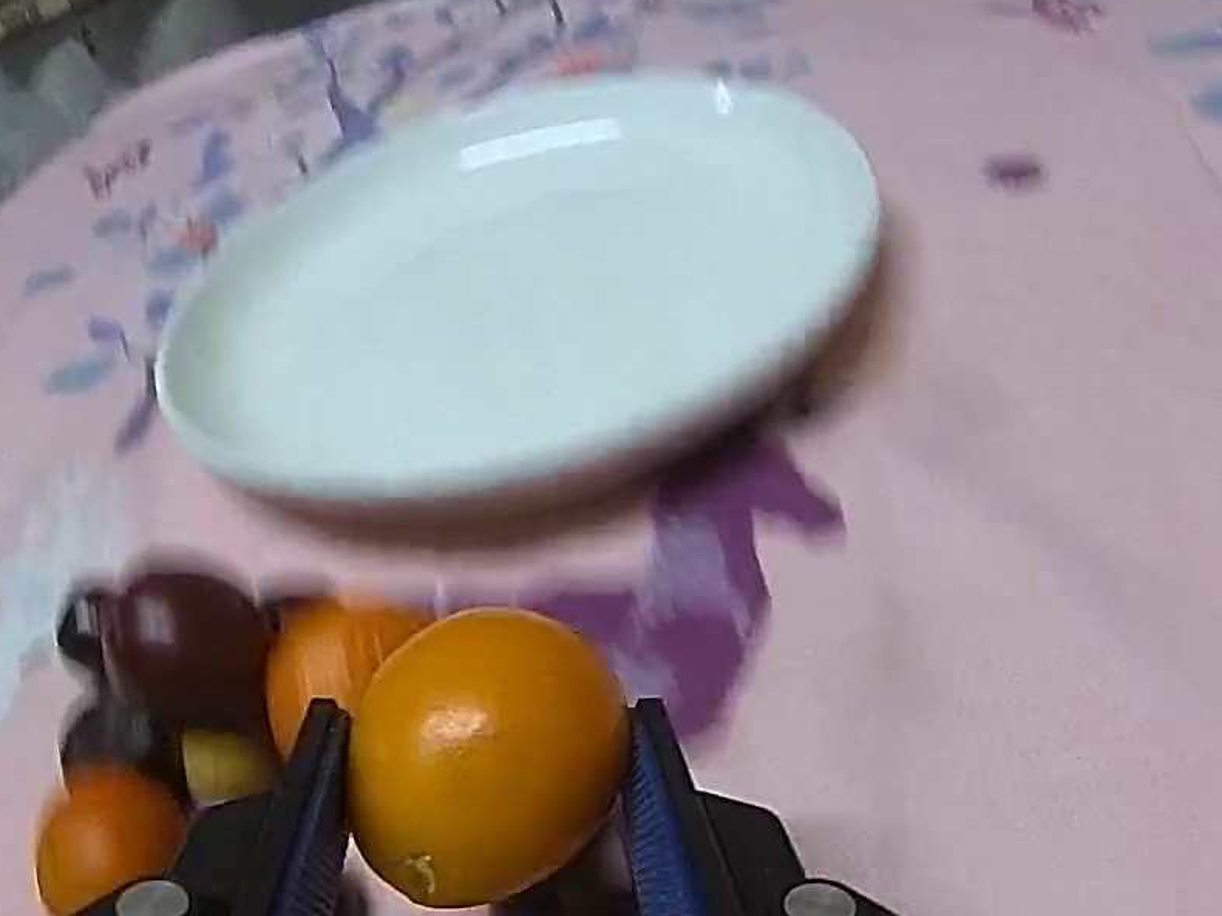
Splitting the photo down the middle, which half would be wrong to throw away if the part of the pink cloth near 1165,589 is needed, right or left?
Options: left | right
right
Counting pixel columns from the left edge, does the pink cloth near 1165,589 come after the middle column?
Options: no | yes
yes
